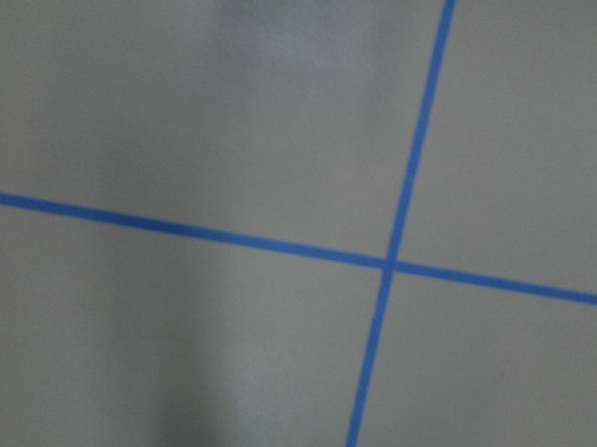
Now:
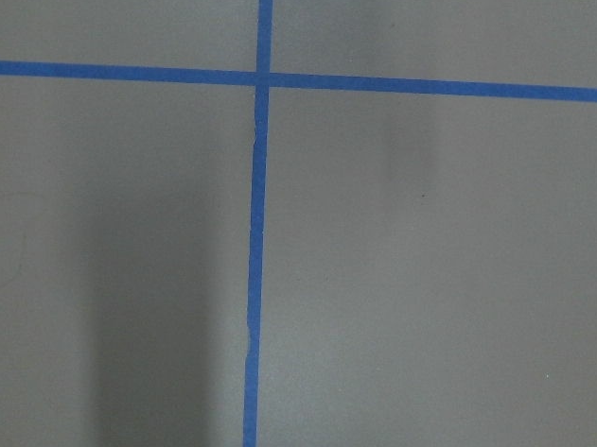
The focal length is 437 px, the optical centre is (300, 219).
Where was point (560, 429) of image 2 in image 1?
out of view
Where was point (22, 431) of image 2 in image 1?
out of view
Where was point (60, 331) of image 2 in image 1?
[134, 382]
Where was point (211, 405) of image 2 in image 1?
out of view
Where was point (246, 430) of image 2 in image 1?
out of view
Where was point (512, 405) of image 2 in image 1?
out of view
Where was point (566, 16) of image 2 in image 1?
out of view
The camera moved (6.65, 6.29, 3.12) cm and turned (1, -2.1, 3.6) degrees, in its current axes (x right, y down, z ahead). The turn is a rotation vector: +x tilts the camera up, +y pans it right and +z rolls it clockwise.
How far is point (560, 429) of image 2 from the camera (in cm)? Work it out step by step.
In image 1: out of view, so can't triangulate
Estimated depth ≈ 34.6 cm
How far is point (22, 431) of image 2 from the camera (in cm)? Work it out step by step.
In image 1: out of view, so can't triangulate
Estimated depth ≈ 32.7 cm
